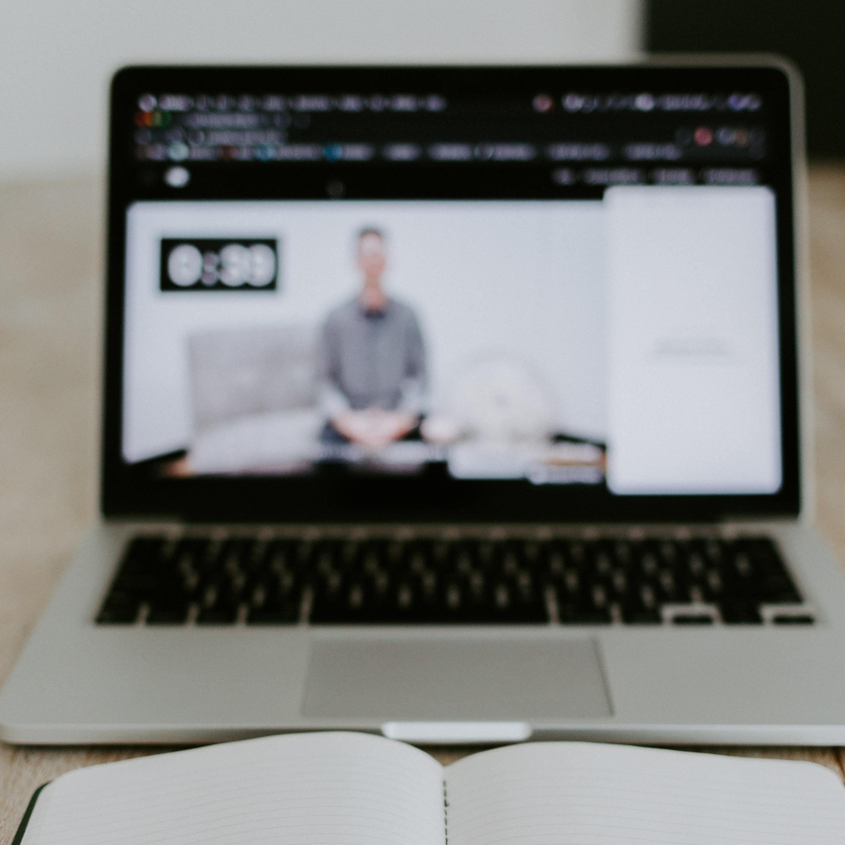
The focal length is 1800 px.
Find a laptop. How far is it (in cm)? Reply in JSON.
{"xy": [457, 416], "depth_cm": 79.1}
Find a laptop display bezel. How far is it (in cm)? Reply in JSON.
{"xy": [347, 182], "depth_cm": 78.9}
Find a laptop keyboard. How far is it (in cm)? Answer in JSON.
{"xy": [450, 582], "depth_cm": 74.2}
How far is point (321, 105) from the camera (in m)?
0.790
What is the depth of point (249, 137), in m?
0.788
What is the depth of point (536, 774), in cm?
60.1
